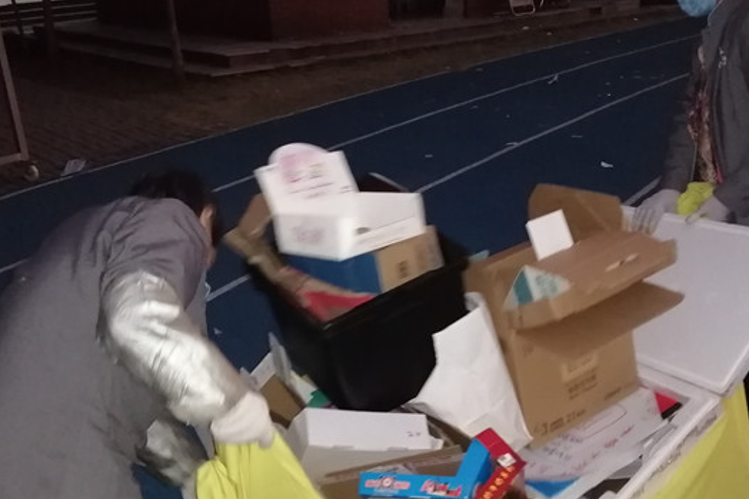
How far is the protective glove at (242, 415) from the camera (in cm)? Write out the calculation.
Endpoints: (209, 428), (275, 428)
True span ≈ 13.0 cm
Span in pixels = 275 - 209 = 66 px
Focal length ≈ 860 px
Distance from the camera = focal length * true span / span in pixels = 860 * 13.0 / 66 = 169.4 cm
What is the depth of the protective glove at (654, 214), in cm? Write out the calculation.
Endpoints: (673, 189), (635, 230)
True span ≈ 15.1 cm
Span in pixels = sqrt((673 - 635)^2 + (230 - 189)^2) = 56 px
Distance from the camera = focal length * true span / span in pixels = 860 * 15.1 / 56 = 231.9 cm
